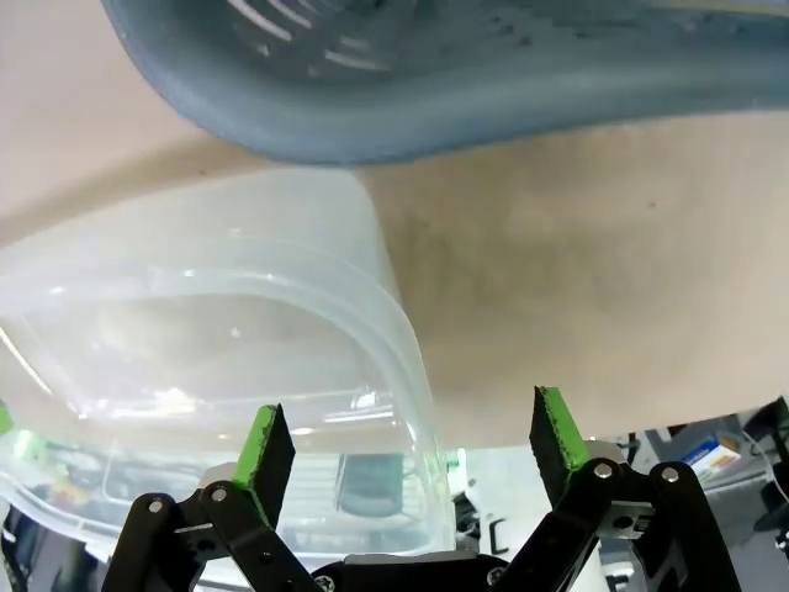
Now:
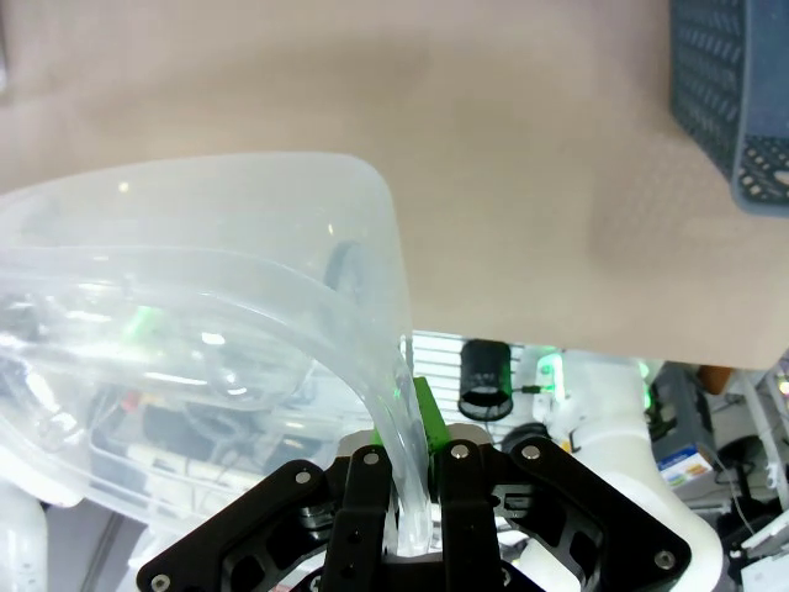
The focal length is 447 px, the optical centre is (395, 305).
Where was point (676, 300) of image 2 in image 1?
[565, 359]
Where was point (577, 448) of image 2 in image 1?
hidden
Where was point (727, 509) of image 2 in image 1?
[772, 477]
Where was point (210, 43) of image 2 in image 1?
out of view
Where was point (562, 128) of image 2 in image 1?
[177, 128]
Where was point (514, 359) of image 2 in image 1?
hidden
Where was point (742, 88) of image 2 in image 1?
out of view
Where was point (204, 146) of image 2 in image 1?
out of view
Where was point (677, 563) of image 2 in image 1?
on the gripper
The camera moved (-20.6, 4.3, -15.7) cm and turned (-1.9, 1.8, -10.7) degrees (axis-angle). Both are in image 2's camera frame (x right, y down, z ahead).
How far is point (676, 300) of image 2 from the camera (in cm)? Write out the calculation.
Match in image 1: (565, 359)
Lens distortion: too large to triangulate
Estimated depth ≈ 39.1 cm
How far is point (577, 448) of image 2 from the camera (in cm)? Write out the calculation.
Match in image 1: hidden, so can't triangulate
Estimated depth ≈ 52.0 cm
